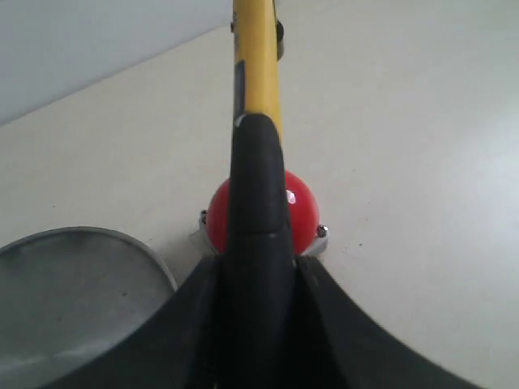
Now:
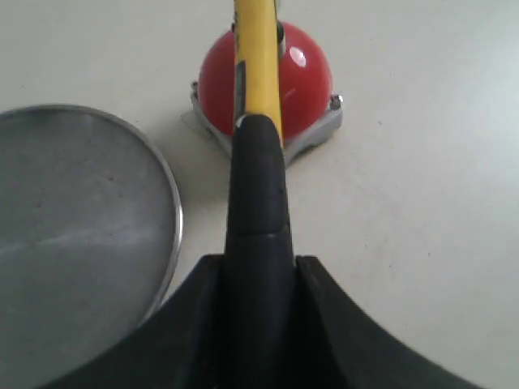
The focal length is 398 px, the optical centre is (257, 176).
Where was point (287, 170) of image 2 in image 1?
hidden
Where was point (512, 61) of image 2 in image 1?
[472, 192]
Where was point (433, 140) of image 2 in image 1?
[407, 263]
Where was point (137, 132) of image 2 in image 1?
[150, 252]
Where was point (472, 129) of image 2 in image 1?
[440, 253]
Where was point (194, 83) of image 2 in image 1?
[203, 212]
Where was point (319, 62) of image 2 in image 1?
[308, 199]
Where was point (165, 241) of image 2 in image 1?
hidden
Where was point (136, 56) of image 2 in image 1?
[152, 179]
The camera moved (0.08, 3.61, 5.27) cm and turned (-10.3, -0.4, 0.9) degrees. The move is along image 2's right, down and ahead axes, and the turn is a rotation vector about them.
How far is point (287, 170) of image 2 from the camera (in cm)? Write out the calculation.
In image 1: hidden, so can't triangulate
Estimated depth ≈ 29.1 cm
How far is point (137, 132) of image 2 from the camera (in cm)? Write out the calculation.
In image 1: (150, 252)
Lens distortion: small
Without the rotation = (150, 252) rotated by (10.3, 0.4, -0.9) degrees = (156, 181)
Disparity in y = 181 - 132 = 49 px
Pixels from centre = 181 - 176 = 5 px
Depth = (focal length × move down - pixels from centre × move ahead) / disparity = (398 × 3.61 - 5 × 5.27) / 49 = (1436.78 - 26.35) / 49 = 1410.43 / 49 = 28.8 cm
